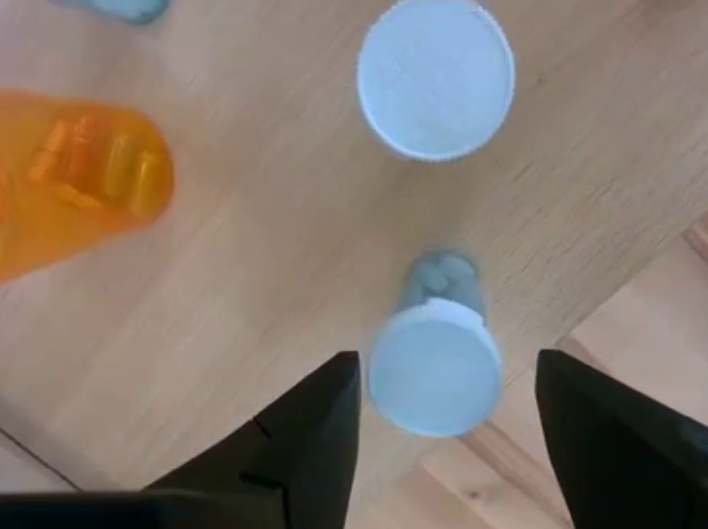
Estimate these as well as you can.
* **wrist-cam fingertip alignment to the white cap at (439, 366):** 0.2 inches to the left and 0.2 inches up
